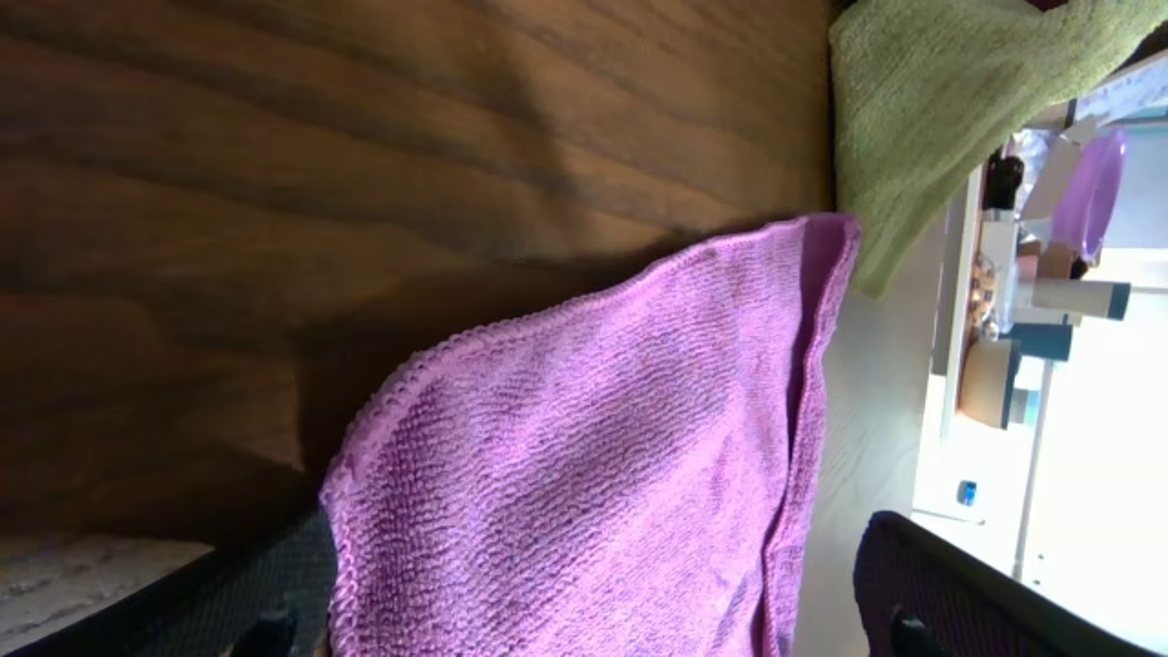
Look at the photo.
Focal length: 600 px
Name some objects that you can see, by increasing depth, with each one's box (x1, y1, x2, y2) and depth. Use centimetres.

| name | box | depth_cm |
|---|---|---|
| pink cloth | [321, 214, 858, 657] | 16.0 |
| green cloth | [830, 0, 1168, 296] | 26.3 |
| purple plastic bowl | [1051, 130, 1126, 263] | 139.6 |

